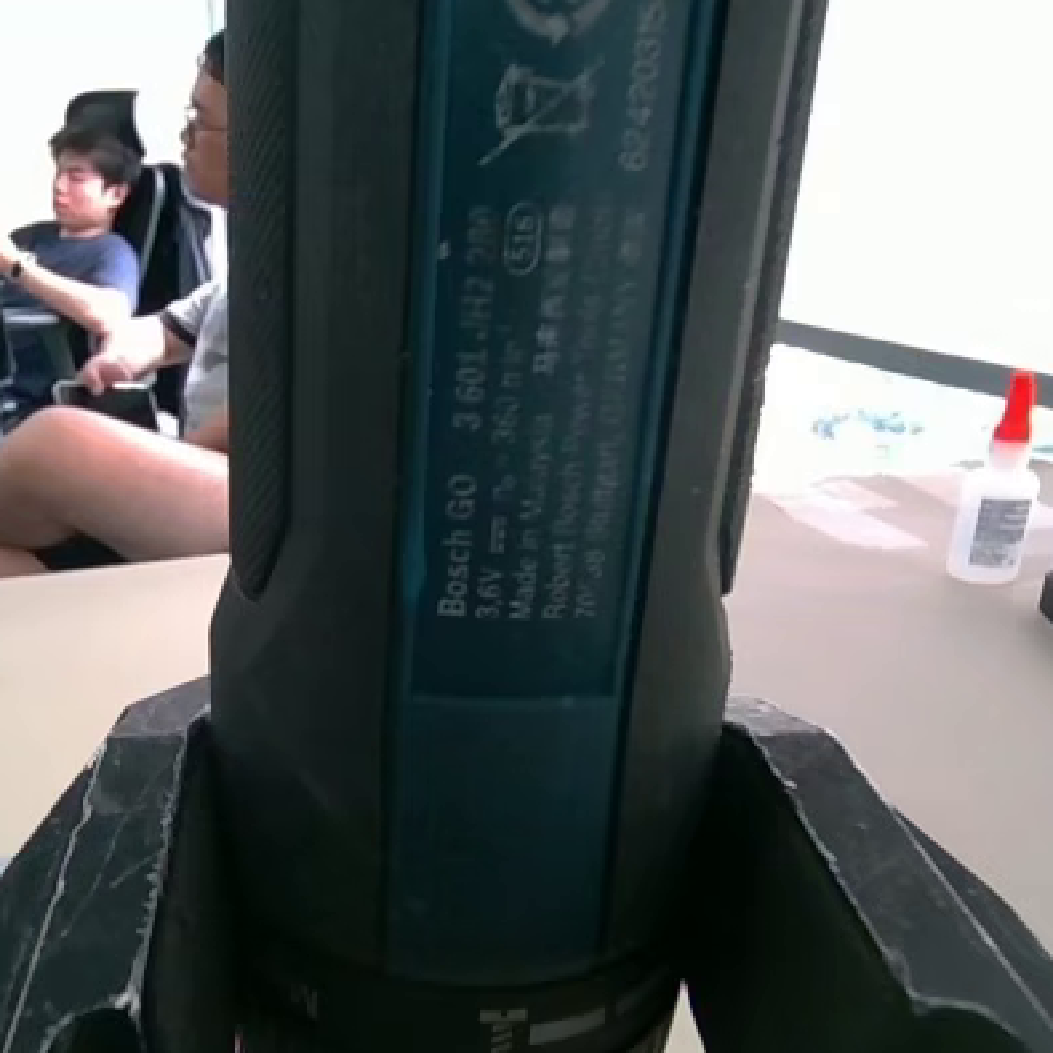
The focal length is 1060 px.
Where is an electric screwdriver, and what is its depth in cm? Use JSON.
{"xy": [510, 222], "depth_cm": 5.6}
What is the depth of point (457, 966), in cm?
6.9
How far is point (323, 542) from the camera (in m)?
0.062
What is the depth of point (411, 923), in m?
0.068
